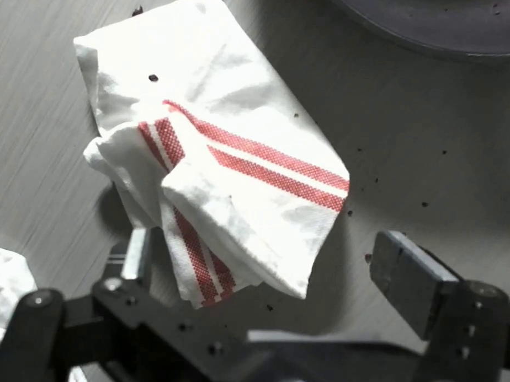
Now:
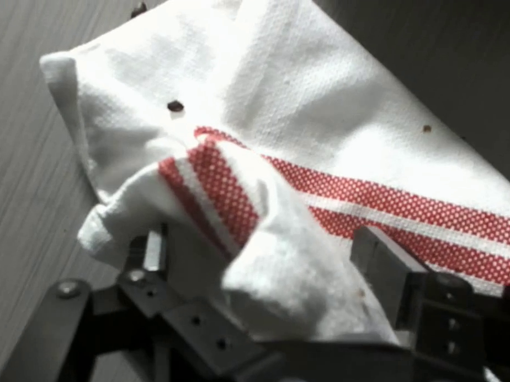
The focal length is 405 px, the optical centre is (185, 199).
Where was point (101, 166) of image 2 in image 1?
[104, 114]
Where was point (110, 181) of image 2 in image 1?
[107, 124]
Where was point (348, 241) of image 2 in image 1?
[239, 173]
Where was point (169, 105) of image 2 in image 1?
[150, 76]
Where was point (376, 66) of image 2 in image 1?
[273, 75]
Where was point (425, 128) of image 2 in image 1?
[295, 115]
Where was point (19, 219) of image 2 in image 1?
[46, 133]
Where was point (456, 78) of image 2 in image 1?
[322, 86]
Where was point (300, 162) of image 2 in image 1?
[222, 127]
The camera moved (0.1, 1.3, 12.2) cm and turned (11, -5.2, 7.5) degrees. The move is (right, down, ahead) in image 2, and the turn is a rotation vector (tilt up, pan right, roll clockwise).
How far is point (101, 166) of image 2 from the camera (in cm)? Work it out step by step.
Match in image 1: (104, 114)
Lens distortion: small
Corrected for the turn = (104, 114) rotated by (-11, 5.2, -7.5) degrees = (138, 202)
Shift in x = 138 - 101 = 37 px
Pixels from centre = 138 - 185 = -47 px
Depth = (focal length * move right - pixels from centre * move ahead) / shift = (405 * 0.1 - (-47) * 12.2) / 37 = (40.5 - (-573.4)) / 37 = 613.9 / 37 = 16.6 cm
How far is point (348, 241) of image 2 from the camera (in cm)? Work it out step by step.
Match in image 1: (239, 173)
Lens distortion: small
Corrected for the turn = (239, 173) rotated by (-11, 5.2, -7.5) degrees = (279, 242)
Shift in x = 279 - 348 = -69 px
Pixels from centre = 279 - 185 = 94 px
Depth = (focal length * move right - pixels from centre * move ahead) / shift = (405 * 0.1 - 94 * 12.2) / (-69) = (40.5 - 1146.8) / (-69) = -1106.3 / (-69) = 16.0 cm
